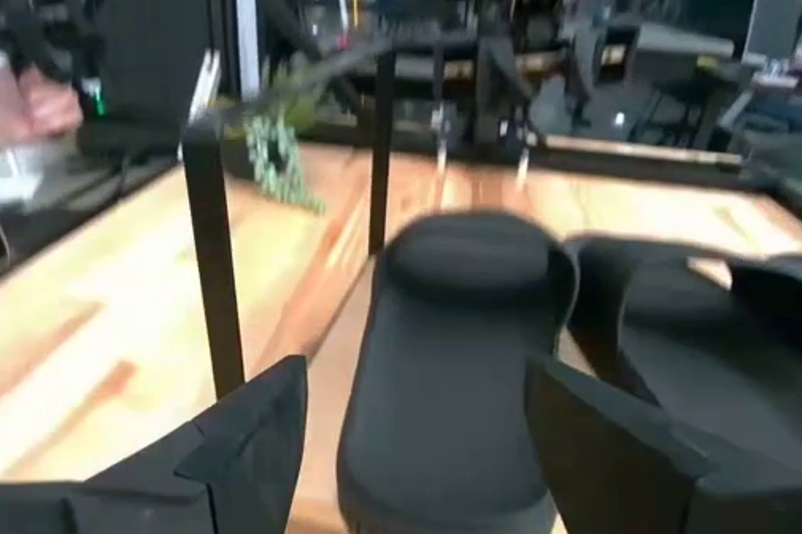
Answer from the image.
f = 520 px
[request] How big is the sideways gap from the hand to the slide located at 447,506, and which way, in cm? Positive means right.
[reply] 1.2
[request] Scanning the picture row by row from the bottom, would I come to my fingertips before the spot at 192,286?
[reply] yes
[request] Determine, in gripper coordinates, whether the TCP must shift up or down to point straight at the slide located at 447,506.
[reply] down
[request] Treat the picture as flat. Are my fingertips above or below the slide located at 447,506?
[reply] above
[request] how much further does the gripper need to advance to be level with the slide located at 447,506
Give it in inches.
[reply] 1.2
